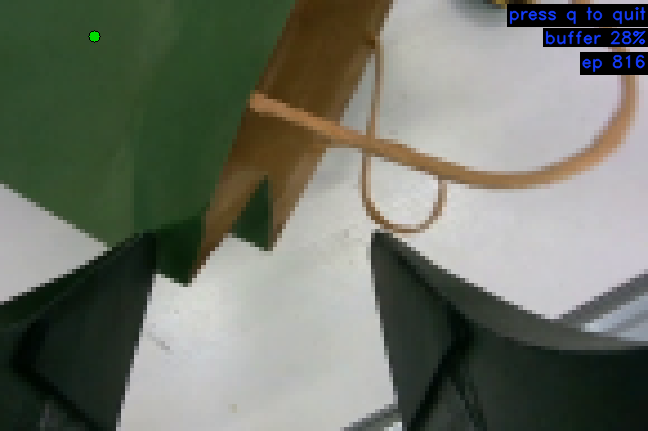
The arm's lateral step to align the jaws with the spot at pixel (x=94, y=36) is 6.6 centimetres to the left.
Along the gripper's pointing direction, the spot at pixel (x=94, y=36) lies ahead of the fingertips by 6.4 centimetres.
